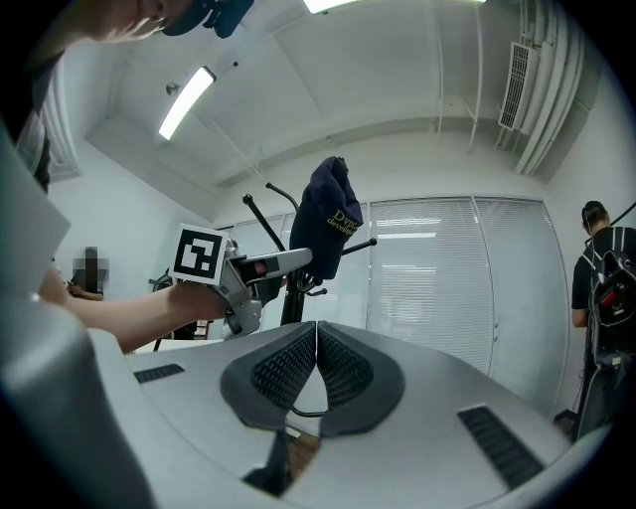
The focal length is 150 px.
Q1. Estimate how far the surface at 336,120 lies from the surface at 398,273 in the physical scene. Round it.
A1. 7 ft

Q2. Check: the surface at 405,174 nearer than 10 ft to camera? Return a boolean.
A2. true

Q3. Camera-wise, the surface at 398,273 or the surface at 336,120, which is closer?
A3. the surface at 398,273

Q4. Depth to the surface at 440,288, please. Round it.
A4. 3 ft

